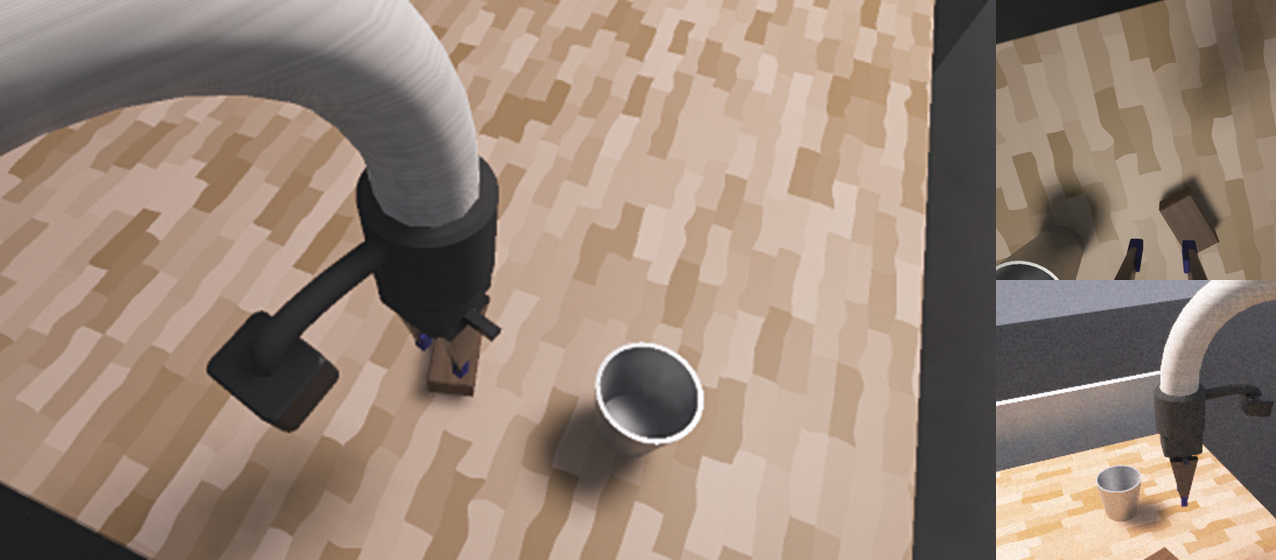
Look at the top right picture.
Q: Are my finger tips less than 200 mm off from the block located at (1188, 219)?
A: yes
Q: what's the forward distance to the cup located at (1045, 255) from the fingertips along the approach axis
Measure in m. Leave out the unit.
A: 0.058
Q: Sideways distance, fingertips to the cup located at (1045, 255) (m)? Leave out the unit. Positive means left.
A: 0.112
